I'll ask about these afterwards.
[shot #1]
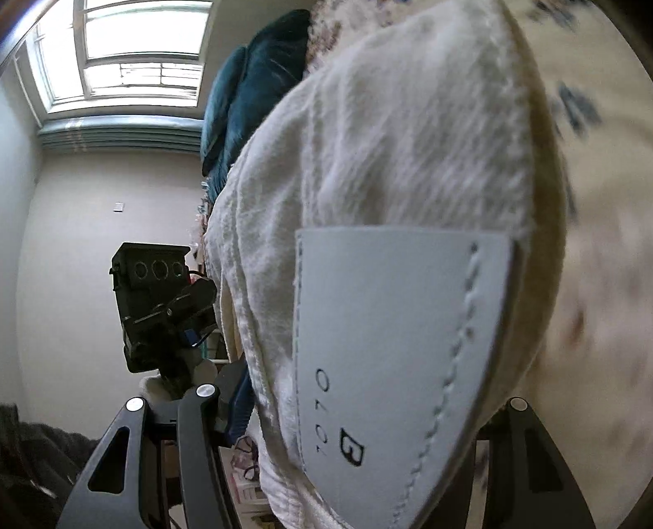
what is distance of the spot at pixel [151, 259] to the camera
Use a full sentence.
The camera sees the spot at pixel [151, 259] at a depth of 0.20 m.
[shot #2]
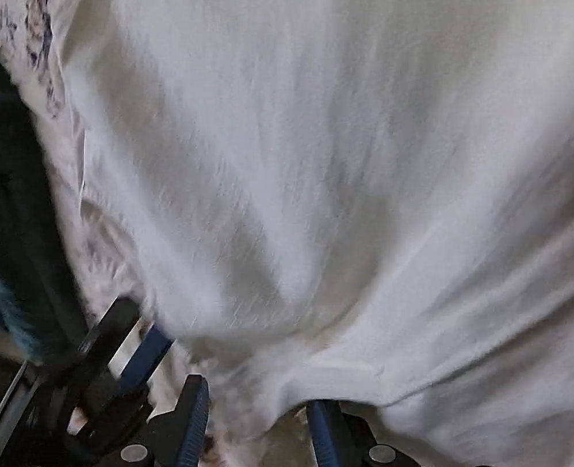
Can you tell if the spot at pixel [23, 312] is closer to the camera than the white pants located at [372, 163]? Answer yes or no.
No
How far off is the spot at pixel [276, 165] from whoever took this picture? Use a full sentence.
The estimated depth of the spot at pixel [276, 165] from the camera is 0.09 m.
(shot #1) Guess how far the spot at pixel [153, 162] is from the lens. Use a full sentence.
Measured from the camera, the spot at pixel [153, 162] is 1.91 m away.
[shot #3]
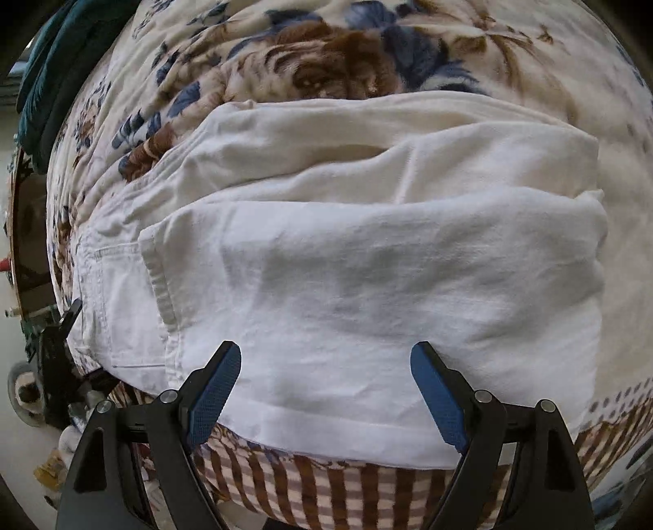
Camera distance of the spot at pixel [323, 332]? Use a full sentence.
From the viewpoint of this photo, the spot at pixel [323, 332] is 0.13 m away.
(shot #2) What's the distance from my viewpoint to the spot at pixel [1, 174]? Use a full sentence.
Seen from the camera, the spot at pixel [1, 174] lies at a depth of 0.38 m.
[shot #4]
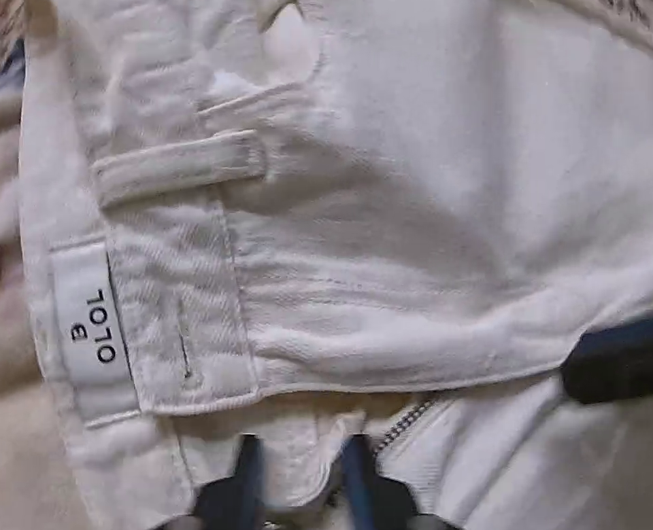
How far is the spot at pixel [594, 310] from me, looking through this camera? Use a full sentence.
Measured from the camera, the spot at pixel [594, 310] is 0.13 m away.
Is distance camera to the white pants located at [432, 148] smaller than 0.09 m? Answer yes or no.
No
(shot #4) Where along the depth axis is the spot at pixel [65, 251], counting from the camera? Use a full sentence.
The range from the camera to the spot at pixel [65, 251] is 0.11 m.
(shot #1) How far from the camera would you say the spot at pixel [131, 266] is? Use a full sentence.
From the look of it, the spot at pixel [131, 266] is 0.19 m from the camera.
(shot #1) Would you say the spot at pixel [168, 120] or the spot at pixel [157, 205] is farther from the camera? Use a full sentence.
In terms of distance to the camera, between the spot at pixel [168, 120] and the spot at pixel [157, 205] the larger belongs to the spot at pixel [157, 205].
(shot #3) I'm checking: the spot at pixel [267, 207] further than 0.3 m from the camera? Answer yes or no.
No
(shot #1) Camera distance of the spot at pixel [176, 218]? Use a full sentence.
The spot at pixel [176, 218] lies at roughly 1.97 m from the camera.
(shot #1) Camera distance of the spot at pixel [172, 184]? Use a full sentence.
The camera depth at the spot at pixel [172, 184] is 1.99 m.
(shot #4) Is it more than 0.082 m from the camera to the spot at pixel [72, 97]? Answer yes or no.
Yes
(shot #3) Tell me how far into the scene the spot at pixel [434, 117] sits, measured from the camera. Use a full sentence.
The range from the camera to the spot at pixel [434, 117] is 0.11 m.
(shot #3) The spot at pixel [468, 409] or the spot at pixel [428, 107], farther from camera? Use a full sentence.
When the spot at pixel [468, 409] and the spot at pixel [428, 107] are compared by camera distance, the farther is the spot at pixel [428, 107].
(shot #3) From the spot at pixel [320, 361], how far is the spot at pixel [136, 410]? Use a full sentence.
A string stretched from the spot at pixel [320, 361] to the spot at pixel [136, 410] would measure 0.09 m.
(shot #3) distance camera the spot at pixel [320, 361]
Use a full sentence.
The depth of the spot at pixel [320, 361] is 0.13 m.
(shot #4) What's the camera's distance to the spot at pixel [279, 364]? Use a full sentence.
The distance from the camera to the spot at pixel [279, 364] is 0.12 m.
